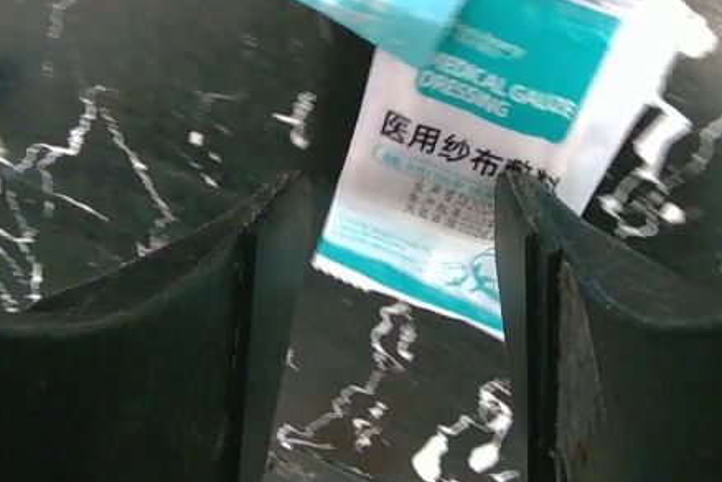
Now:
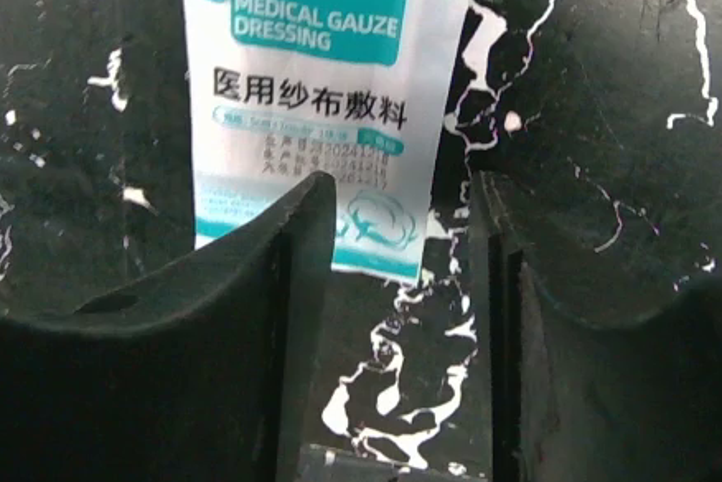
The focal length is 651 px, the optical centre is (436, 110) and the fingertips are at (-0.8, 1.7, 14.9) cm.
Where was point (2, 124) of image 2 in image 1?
[185, 143]
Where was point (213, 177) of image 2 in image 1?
[352, 207]
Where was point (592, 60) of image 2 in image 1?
out of view
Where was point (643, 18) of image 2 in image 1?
out of view
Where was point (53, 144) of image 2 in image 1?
[227, 168]
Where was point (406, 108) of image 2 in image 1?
[560, 183]
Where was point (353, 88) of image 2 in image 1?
[514, 155]
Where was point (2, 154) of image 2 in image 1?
[178, 169]
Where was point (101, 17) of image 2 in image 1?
[302, 63]
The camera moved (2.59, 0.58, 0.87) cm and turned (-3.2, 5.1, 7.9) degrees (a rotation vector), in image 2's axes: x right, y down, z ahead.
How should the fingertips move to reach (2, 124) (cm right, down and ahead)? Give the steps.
Same point in image 1: (185, 143)
Lens distortion: small
Without the rotation = (185, 143) rotated by (3.2, -5.1, -7.9) degrees = (122, 147)
Parallax in x = 122 - 2 = 120 px
Pixels from centre = 122 - 436 = -314 px
Depth = (focal length × move right - pixels from centre × move ahead) / parallax = (651 × 2.59 - (-314) × 0.87) / 120 = (1686.09 - (-273.18)) / 120 = 1959.27 / 120 = 16.3 cm
Right of the camera = (x - centre x) × depth / focal length = (2 - 436) × 16.3 / 651 = -10.9 cm
Down from the camera = (y - centre y) × depth / focal length = (124 - 110) × 16.3 / 651 = 0.4 cm
Offset = (right, down, depth) - fingertips = (-10.9, 0.4, 16.3) - (-0.8, 1.7, 14.9) = (-10.1, -1.3, 1.4) cm
Between the fingers? no
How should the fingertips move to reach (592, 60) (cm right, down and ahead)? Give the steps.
Same point in image 1: out of view, so can't triangulate
Depth ≈ 13.5 cm
Right of the camera = (x - centre x) × depth / focal length = (592 - 436) × 13.5 / 651 = 3.2 cm
Down from the camera = (y - centre y) × depth / focal length = (60 - 110) × 13.5 / 651 = -1.0 cm
Offset = (right, down, depth) - fingertips = (3.2, -1.0, 13.5) - (-0.8, 1.7, 14.9) = (4.0, -2.7, -1.4) cm
Between the fingers? no
